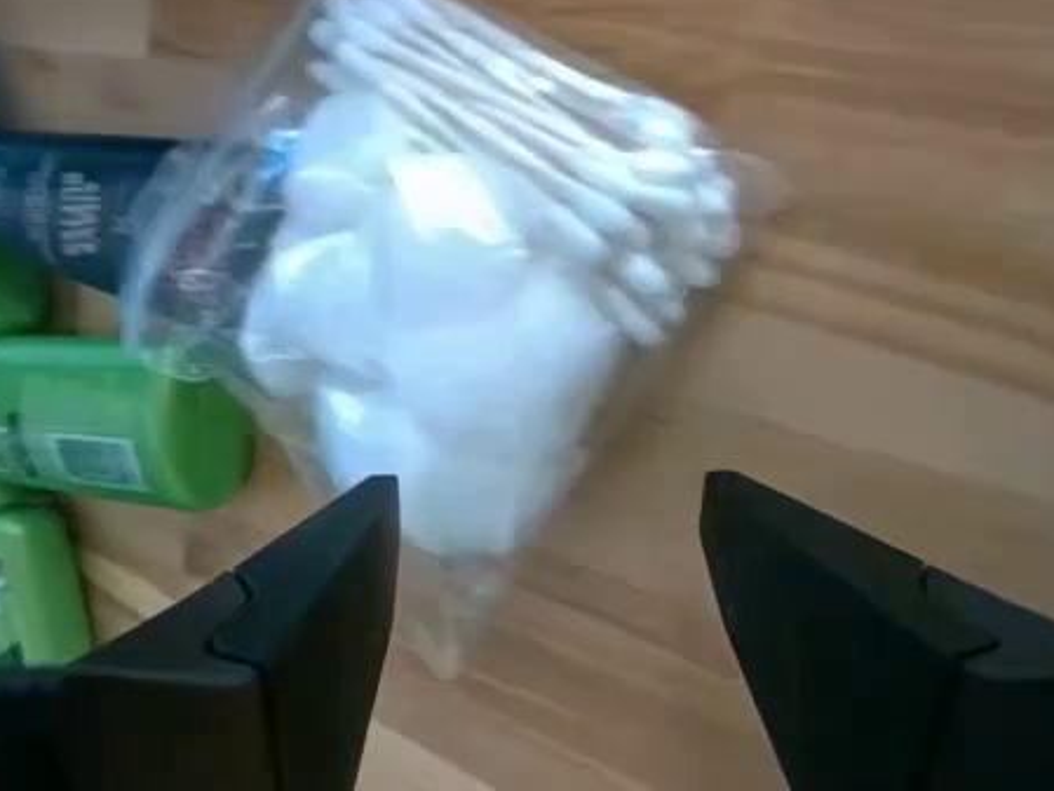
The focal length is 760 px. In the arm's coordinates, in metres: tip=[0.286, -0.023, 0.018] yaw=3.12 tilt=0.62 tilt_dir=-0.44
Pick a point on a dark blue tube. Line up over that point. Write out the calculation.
Dark blue tube: at (57, 191)
Going straight down, the gripper lands at: (640, 460)
Gap right in the image ~ -0.127 m
Gap up in the image ~ 0.050 m
Image right, in the arm's axes = (cos(yaw), sin(yaw)) = (cos(3.12), sin(3.12)) = (-1.000, 0.022)
Image up, in the arm's axes = (-sin(yaw), cos(yaw)) = (-0.022, -1.000)
Move = gap right * image right + gap up * image up = -0.127 * (-1.000, 0.022) + 0.050 * (-0.022, -1.000) = (0.126, -0.053) m
Goal = tip + move = (0.286, -0.023) + (0.126, -0.053) = (0.412, -0.076) m
Length of the move = sqrt(0.126**2 + (-0.053)**2) = 0.137 m
Lined up to begin with (within 0.02 m)? 0.137 >= 0.02, so no
